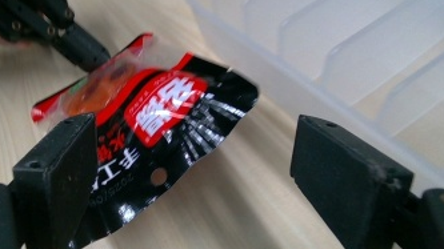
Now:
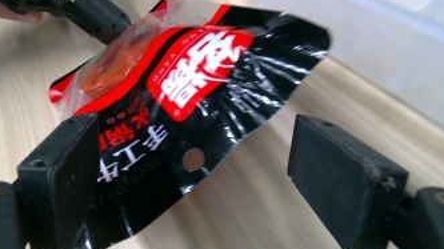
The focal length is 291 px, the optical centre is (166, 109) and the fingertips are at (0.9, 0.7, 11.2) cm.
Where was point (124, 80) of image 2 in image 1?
[104, 109]
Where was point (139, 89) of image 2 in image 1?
[117, 118]
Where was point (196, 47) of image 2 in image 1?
[165, 88]
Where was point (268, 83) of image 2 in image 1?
[216, 121]
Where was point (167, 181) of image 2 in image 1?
[137, 193]
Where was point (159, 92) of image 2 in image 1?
[134, 122]
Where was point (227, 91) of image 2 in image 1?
[187, 125]
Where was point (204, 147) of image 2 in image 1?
[167, 167]
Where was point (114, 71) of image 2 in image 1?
[95, 100]
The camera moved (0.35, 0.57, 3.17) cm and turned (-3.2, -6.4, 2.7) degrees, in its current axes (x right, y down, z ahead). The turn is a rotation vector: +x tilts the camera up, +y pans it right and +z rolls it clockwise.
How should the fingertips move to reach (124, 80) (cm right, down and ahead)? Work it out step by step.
Same point in image 1: (104, 109)
Lens distortion: small
With the camera's turn undone = (104, 109) rotated by (3.2, 6.4, -2.7) degrees = (137, 95)
Disparity in y = 95 - 80 = 15 px
Pixels from centre = 95 - 109 = -14 px
Depth = (focal length · move down - pixels from centre · move ahead) / disparity = (291 · 0.57 - (-14) · 3.17) / 15 = (165.87 - (-44.38)) / 15 = 210.25 / 15 = 14.0 cm
Right of the camera = (x - centre x) · depth / focal length = (124 - 166) · 14.0 / 291 = -2.0 cm
Down from the camera = (y - centre y) · depth / focal length = (80 - 109) · 14.0 / 291 = -1.4 cm
From the fingertips = (right, down, depth) - fingertips = (-2.0, -1.4, 14.0) - (0.9, 0.7, 11.2) = (-2.9, -2.1, 2.8) cm
Would closing now pinch that exact spot? no
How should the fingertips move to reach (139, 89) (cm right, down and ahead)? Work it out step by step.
Same point in image 1: (117, 118)
Lens distortion: small
With the camera's turn undone = (117, 118) rotated by (3.2, 6.4, -2.7) degrees = (150, 103)
Disparity in y = 103 - 89 = 14 px
Pixels from centre = 103 - 109 = -6 px
Depth = (focal length · move down - pixels from centre · move ahead) / disparity = (291 · 0.57 - (-6) · 3.17) / 14 = (165.87 - (-19.02)) / 14 = 184.89 / 14 = 13.2 cm
Right of the camera = (x - centre x) · depth / focal length = (139 - 166) · 13.2 / 291 = -1.2 cm
Down from the camera = (y - centre y) · depth / focal length = (89 - 109) · 13.2 / 291 = -0.9 cm
From the fingertips = (right, down, depth) - fingertips = (-1.2, -0.9, 13.2) - (0.9, 0.7, 11.2) = (-2.1, -1.6, 2.0) cm
Would closing now pinch that exact spot? no
